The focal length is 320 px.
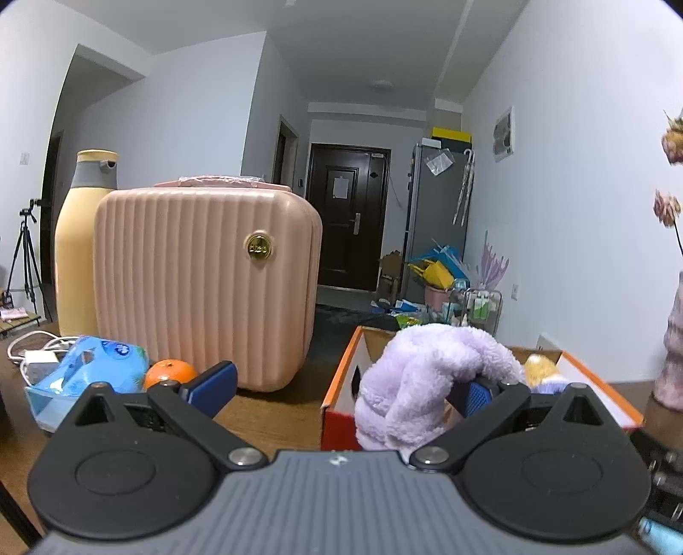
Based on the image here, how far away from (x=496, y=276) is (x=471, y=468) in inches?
83.84

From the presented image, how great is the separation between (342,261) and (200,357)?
14.429 ft

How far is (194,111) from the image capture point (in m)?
2.338

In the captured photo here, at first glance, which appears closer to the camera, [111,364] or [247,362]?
[111,364]

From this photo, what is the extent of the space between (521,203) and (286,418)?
1.811 metres

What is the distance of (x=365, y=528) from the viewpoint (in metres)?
0.041

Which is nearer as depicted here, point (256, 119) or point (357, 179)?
point (256, 119)

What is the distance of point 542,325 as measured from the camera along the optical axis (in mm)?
1255

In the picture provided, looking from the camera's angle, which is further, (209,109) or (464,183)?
(464,183)

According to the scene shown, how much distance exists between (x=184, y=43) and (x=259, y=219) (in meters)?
3.319

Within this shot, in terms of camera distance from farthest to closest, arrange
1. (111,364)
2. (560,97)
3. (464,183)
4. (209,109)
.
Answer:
(464,183) > (209,109) > (560,97) > (111,364)

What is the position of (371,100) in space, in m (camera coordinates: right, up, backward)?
(0.427, 2.491, -3.802)

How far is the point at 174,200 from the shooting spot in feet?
1.017

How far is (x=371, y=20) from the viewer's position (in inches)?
76.34

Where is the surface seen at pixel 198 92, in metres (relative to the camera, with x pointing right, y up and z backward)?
(-1.283, 1.745, -2.303)

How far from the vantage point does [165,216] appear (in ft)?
1.031

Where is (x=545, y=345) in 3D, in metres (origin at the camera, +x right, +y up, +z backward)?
(0.910, -0.266, -1.189)

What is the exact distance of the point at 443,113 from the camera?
314.0cm

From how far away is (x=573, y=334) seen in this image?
0.994m

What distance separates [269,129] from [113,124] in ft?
5.779

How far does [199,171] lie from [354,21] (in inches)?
72.70

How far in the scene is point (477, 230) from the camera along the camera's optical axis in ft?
8.037

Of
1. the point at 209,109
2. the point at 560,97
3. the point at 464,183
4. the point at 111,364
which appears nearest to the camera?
the point at 111,364
